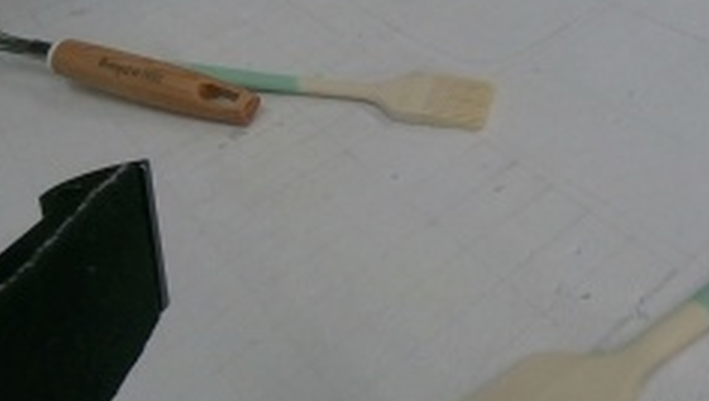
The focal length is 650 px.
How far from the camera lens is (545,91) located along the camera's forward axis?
302 mm

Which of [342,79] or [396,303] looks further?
[342,79]

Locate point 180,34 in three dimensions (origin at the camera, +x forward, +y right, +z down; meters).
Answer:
(0.385, -0.102, -0.098)

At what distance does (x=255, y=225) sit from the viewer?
10.61 inches

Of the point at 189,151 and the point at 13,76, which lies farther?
the point at 13,76

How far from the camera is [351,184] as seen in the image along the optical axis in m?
0.28

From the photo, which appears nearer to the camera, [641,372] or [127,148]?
[641,372]

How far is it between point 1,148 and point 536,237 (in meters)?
0.26

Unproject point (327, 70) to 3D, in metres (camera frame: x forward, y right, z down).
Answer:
(0.339, -0.014, -0.068)

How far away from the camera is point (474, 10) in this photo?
1.185 ft

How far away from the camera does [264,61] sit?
13.89 inches

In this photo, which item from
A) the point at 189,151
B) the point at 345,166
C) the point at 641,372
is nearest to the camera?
the point at 641,372

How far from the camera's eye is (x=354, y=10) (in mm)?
379

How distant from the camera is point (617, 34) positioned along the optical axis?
0.33 m

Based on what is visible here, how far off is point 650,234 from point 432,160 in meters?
0.09

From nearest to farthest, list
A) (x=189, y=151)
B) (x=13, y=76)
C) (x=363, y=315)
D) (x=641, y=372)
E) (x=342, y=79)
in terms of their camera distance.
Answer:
(x=641, y=372) < (x=363, y=315) < (x=189, y=151) < (x=342, y=79) < (x=13, y=76)

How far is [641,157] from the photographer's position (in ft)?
0.86

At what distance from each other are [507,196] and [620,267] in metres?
0.05

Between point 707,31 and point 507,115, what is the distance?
0.403ft

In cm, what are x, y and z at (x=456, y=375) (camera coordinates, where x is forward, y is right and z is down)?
(21.1, 3.3, 5.6)

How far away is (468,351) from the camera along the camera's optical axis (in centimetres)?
21.6

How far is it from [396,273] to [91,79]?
0.651ft

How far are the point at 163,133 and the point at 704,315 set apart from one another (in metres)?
0.25
